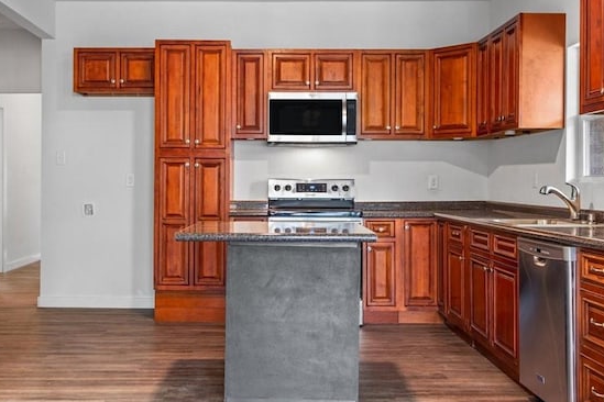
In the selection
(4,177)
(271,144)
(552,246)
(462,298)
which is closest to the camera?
(552,246)

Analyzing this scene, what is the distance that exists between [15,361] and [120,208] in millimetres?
1824

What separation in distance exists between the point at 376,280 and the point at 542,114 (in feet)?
5.96

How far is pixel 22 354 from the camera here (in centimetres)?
368

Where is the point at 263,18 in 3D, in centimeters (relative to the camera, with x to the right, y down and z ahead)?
(-35, -168, 504)

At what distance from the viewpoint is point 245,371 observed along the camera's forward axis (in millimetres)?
2816

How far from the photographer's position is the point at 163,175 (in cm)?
463

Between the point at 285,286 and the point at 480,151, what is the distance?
9.91 feet

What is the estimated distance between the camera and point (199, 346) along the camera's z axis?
12.9 feet

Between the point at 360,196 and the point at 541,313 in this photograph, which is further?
the point at 360,196

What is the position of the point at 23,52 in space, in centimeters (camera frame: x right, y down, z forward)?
(-294, -158, 577)

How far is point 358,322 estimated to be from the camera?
9.12 ft

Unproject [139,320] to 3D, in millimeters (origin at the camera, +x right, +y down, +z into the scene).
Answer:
(-1367, 1001, 4645)

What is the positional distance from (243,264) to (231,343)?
0.41 metres

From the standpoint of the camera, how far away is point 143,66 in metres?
4.77

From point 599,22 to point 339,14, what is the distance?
105 inches

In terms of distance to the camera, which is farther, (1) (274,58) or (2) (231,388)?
(1) (274,58)

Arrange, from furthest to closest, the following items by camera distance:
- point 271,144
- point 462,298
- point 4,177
point 4,177 > point 271,144 > point 462,298

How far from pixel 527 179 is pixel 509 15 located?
4.62 ft

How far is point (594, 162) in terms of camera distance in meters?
3.43

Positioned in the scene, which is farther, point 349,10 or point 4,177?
point 4,177

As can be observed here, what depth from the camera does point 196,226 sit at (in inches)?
116

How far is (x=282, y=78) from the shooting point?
4733mm
